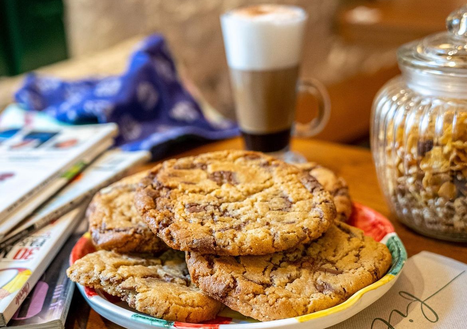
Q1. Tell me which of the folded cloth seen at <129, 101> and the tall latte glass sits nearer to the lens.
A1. The tall latte glass

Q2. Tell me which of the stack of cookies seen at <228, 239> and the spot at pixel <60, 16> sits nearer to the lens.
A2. The stack of cookies seen at <228, 239>

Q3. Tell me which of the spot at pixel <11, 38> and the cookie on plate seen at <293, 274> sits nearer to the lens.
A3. The cookie on plate seen at <293, 274>

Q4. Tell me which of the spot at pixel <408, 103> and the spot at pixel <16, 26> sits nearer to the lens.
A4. The spot at pixel <408, 103>

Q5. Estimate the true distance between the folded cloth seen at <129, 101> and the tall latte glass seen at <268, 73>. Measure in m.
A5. 0.220 m

